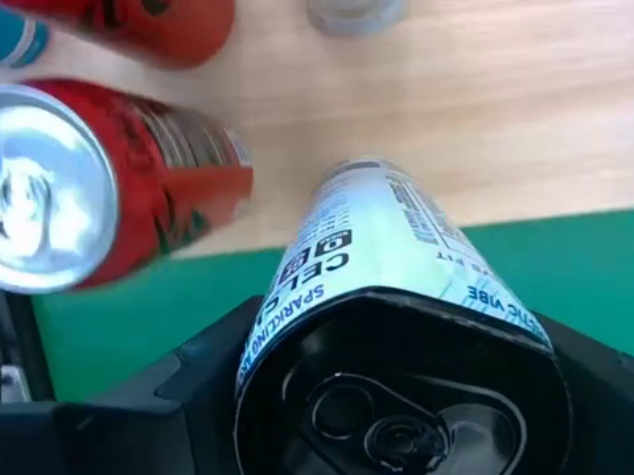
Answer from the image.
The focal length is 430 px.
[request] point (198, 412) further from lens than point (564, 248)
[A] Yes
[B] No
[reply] [B]
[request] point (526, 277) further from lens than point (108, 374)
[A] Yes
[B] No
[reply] [B]
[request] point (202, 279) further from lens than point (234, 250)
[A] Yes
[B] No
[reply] [A]
